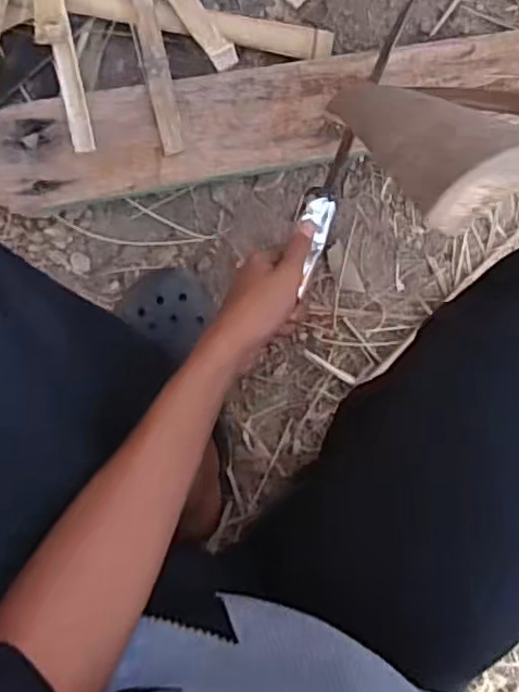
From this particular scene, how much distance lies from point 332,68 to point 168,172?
21.1cm

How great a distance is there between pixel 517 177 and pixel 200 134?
1.725 feet

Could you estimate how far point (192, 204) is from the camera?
73.0 cm

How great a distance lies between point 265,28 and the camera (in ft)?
2.15

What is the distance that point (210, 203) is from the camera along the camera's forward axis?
730mm

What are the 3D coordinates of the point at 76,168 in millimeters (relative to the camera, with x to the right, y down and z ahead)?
(-185, -191, 674)

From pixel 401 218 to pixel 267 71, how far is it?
0.23 m

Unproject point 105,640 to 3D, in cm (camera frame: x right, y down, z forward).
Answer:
(-8.0, 15.4, 42.9)

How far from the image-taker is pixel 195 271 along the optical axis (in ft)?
2.43

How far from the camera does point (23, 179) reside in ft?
2.20

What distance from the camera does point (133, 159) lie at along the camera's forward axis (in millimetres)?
671

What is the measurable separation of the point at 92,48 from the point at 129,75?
0.161 feet

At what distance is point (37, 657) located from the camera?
40.6 centimetres

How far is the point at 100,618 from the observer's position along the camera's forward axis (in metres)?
0.43

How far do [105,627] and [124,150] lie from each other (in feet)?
1.43

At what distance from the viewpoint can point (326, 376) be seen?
75.8 cm

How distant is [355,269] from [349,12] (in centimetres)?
31.0

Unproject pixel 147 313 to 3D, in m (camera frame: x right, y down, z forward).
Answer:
(-0.112, -0.046, 0.706)
